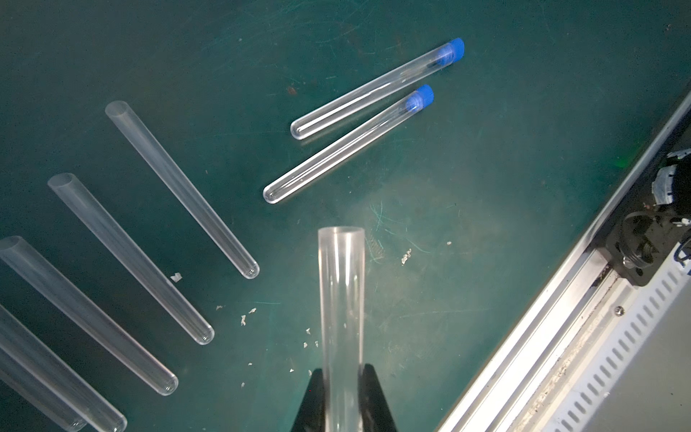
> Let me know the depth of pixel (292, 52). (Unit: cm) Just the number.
19.3
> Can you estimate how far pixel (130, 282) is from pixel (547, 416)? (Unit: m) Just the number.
0.397
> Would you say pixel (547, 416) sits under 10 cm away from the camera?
nope
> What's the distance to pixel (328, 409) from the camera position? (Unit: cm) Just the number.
8.0
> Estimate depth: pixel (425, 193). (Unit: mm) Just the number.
215
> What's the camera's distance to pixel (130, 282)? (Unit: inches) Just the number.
7.2
